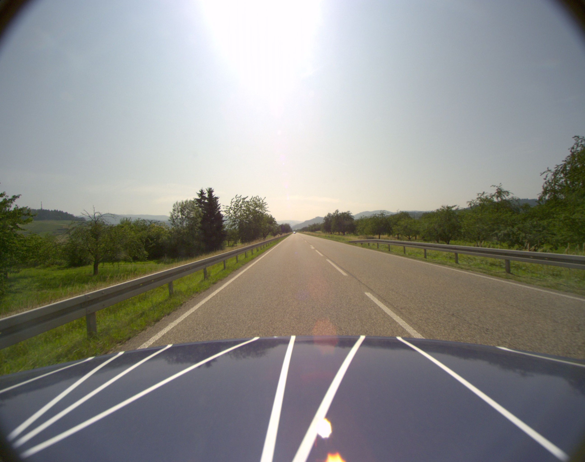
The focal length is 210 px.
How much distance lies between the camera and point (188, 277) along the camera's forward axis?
5.89 m

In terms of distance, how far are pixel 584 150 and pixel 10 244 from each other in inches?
2034

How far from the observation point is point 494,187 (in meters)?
40.6

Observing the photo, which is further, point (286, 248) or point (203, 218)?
point (203, 218)

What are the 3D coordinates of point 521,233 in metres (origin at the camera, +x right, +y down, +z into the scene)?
(21.28, 0.04, 19.21)

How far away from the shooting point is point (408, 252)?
14865 millimetres

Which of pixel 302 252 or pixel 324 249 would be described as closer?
pixel 302 252

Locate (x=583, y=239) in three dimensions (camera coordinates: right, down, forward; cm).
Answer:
(2159, 43, 1529)

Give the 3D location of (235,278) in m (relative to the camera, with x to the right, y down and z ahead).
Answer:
(-2.22, 1.71, 7.79)

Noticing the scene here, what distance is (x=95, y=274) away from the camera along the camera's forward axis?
23046mm

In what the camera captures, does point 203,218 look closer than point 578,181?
No

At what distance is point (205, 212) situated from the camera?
47.4 metres

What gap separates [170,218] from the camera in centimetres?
3977

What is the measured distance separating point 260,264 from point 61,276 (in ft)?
88.4

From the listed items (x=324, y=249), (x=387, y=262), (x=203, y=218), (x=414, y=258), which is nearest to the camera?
(x=387, y=262)

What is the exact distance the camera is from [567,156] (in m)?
24.1

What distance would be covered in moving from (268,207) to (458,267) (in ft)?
110

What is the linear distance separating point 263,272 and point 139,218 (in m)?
79.6

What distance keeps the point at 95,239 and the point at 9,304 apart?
9.00 m

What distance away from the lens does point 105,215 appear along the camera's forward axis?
23824 mm

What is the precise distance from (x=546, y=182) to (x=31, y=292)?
6573 cm

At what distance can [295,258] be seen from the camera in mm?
12915

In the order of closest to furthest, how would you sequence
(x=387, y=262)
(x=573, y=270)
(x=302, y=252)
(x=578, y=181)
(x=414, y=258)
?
(x=573, y=270) < (x=387, y=262) < (x=414, y=258) < (x=302, y=252) < (x=578, y=181)
